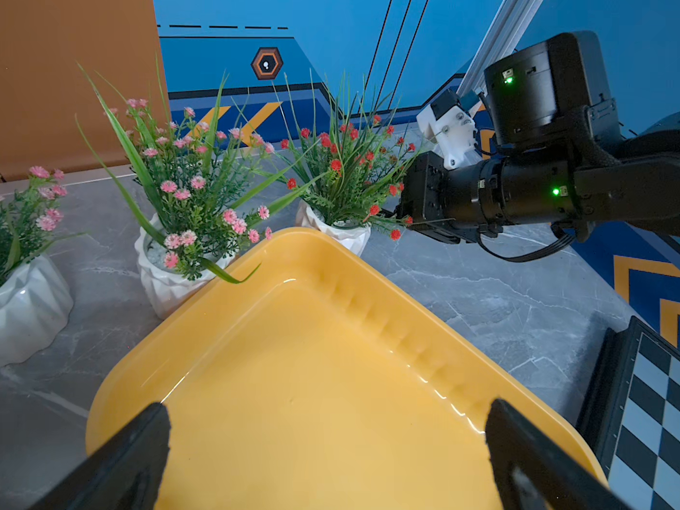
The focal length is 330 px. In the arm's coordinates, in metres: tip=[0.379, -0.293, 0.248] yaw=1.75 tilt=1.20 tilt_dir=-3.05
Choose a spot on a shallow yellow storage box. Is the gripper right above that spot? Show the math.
Shallow yellow storage box: pixel (322, 389)
Going straight down, the gripper lands at: (262, 496)
Gap right in the image ≈ 0.047 m
Gap up in the image ≈ 0.080 m
Image right, in the arm's axes = (cos(yaw), sin(yaw)) = (cos(1.75), sin(1.75)) = (-0.178, 0.984)
Image up, in the arm's axes = (-sin(yaw), cos(yaw)) = (-0.984, -0.178)
Move = gap right * image right + gap up * image up = 0.047 * (-0.178, 0.984) + 0.080 * (-0.984, -0.178) = (-0.087, 0.032) m
New position = tip + move = (0.379, -0.293) + (-0.087, 0.032) = (0.292, -0.261) m
Length of the move = sqrt((-0.087)^2 + 0.032^2) = 0.093 m
Lined up (within 0.02 m)? 0.093 >= 0.02, so no
